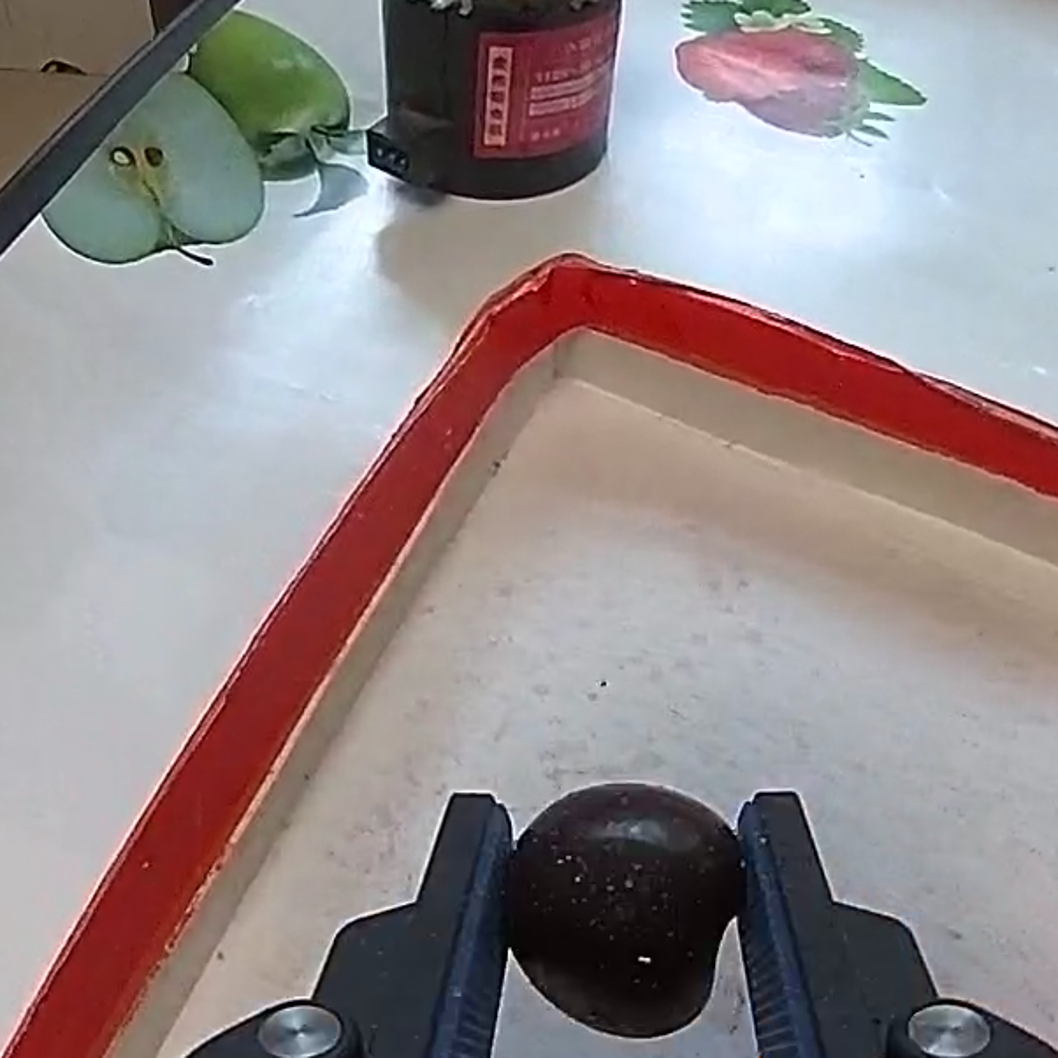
Would `dist(the dark purple fruit seen at x=630, y=872) < dist(the small dark motor seen at x=501, y=0)` evaluate to true, with dist measured from the camera?

Yes.

Suppose you skip the dark purple fruit seen at x=630, y=872 except when it is farther from the camera than the small dark motor seen at x=501, y=0. Do you skip the dark purple fruit seen at x=630, y=872?

Yes.

